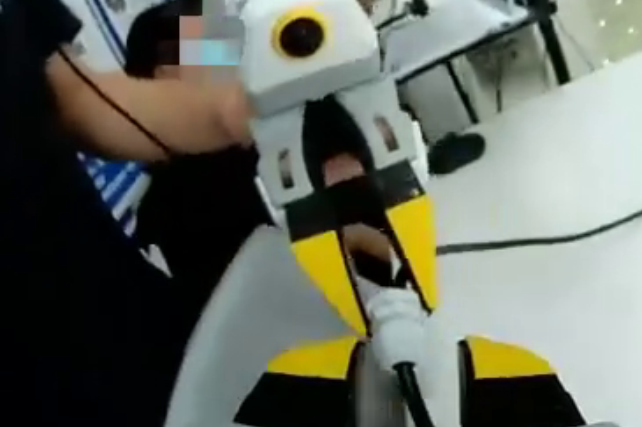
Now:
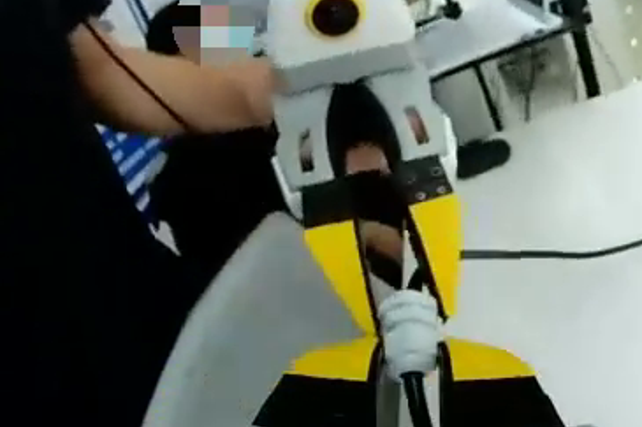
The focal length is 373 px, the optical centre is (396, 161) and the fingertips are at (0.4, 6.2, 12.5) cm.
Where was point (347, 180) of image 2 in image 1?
[326, 191]
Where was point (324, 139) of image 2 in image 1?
[301, 156]
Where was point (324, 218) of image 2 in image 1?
[308, 231]
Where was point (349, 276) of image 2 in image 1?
[335, 281]
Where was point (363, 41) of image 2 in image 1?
[330, 59]
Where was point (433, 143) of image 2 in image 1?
[403, 149]
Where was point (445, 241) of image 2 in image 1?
[421, 240]
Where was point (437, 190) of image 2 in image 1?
[410, 193]
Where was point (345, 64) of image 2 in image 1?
[315, 82]
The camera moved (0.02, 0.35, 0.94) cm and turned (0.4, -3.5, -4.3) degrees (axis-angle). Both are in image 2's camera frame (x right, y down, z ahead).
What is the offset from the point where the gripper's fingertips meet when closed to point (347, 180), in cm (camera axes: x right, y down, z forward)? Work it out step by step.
Same point in image 1: (326, 191)
Lens distortion: small
Without the rotation = (326, 191) rotated by (-0.4, 3.5, 4.3) degrees = (347, 189)
Shift in y = 189 - 180 = 9 px, too small to triangulate
Depth ≈ 17.3 cm
Right of the camera = (x - centre x) × depth / focal length = (347 - 396) × 17.3 / 373 = -2.3 cm
Down from the camera = (y - centre y) × depth / focal length = (180 - 161) × 17.3 / 373 = 0.9 cm
From the fingertips = (right, down, depth) - fingertips = (-2.3, 0.9, 17.3) - (0.4, 6.2, 12.5) = (-2.7, -5.3, 4.8) cm
Between the fingers? no
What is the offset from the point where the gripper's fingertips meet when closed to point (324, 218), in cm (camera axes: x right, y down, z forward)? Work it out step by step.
Same point in image 1: (308, 231)
Lens distortion: small
Without the rotation = (308, 231) rotated by (-0.4, 3.5, 4.3) degrees = (327, 227)
Shift in y = 227 - 218 = 9 px, too small to triangulate
Depth ≈ 16.2 cm
Right of the camera = (x - centre x) × depth / focal length = (324 - 396) × 16.2 / 373 = -3.1 cm
Down from the camera = (y - centre y) × depth / focal length = (218 - 161) × 16.2 / 373 = 2.5 cm
From the fingertips = (right, down, depth) - fingertips = (-3.1, 2.5, 16.2) - (0.4, 6.2, 12.5) = (-3.5, -3.7, 3.7) cm
Between the fingers? no
